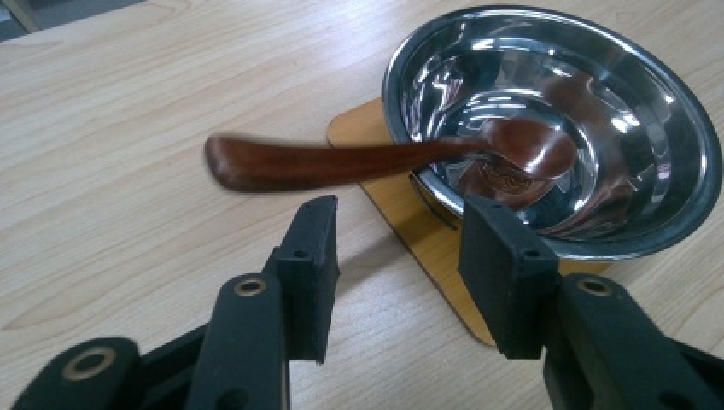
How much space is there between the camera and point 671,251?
177 millimetres

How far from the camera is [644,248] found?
4.73 inches

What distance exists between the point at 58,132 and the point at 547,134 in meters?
0.248

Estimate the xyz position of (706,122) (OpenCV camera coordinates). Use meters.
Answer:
(0.140, -0.034, 0.150)

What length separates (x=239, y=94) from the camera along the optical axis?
0.212m

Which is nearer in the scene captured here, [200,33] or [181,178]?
[181,178]

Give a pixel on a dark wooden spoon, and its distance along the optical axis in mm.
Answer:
(342, 163), 105 mm

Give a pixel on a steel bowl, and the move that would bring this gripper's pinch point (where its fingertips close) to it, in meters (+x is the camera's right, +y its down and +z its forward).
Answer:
(666, 111), offset (0.122, -0.048, 0.046)

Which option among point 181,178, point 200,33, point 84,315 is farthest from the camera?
point 200,33

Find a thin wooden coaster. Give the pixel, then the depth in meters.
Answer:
[427,248], 0.168 meters

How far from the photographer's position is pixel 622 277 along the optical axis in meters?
0.169

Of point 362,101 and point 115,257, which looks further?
point 362,101

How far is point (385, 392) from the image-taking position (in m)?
0.142

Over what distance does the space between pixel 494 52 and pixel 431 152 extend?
0.094 meters

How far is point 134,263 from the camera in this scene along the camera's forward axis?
16.1 cm

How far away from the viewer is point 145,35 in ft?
0.765

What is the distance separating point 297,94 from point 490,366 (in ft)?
0.558

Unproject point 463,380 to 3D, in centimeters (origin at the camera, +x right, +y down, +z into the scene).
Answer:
(4.0, 6.9, 14.5)

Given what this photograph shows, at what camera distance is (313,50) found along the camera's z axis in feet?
0.768

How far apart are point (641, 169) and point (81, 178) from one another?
26.0 cm
